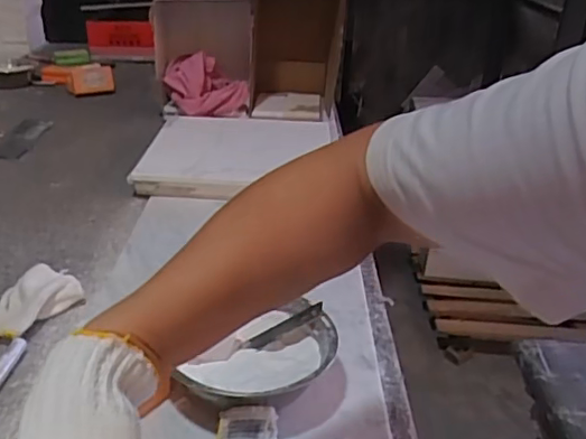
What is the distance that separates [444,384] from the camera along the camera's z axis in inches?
70.88

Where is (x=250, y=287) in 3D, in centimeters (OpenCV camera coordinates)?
(-2.4, 3.7, 34.7)

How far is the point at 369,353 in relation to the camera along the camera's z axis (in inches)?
25.26

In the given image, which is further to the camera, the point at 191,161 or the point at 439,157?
the point at 191,161

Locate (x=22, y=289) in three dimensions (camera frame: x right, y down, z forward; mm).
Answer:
(-296, 77, 671)

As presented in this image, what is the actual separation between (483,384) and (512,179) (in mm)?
1623

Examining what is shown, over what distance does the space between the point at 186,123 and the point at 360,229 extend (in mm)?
827

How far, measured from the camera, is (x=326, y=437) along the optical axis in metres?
0.53

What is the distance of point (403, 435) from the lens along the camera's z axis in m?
0.55

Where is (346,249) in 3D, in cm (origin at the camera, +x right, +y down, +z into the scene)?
(3.2, 1.8, 38.0)

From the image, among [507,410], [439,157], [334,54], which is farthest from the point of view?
[507,410]

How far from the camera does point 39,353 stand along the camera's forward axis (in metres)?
0.61

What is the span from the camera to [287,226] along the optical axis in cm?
35.9

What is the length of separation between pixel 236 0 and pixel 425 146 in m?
1.03

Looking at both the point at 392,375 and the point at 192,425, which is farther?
the point at 392,375

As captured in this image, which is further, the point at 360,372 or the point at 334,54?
the point at 334,54

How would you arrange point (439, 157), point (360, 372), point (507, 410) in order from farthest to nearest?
point (507, 410) → point (360, 372) → point (439, 157)

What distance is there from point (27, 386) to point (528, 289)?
1.460 ft

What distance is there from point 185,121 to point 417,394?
1.04 metres

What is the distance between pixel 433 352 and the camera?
1960 millimetres

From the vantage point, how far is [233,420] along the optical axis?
1.672 ft

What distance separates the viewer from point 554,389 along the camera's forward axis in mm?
808

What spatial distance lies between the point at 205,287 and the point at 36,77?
1.38 m
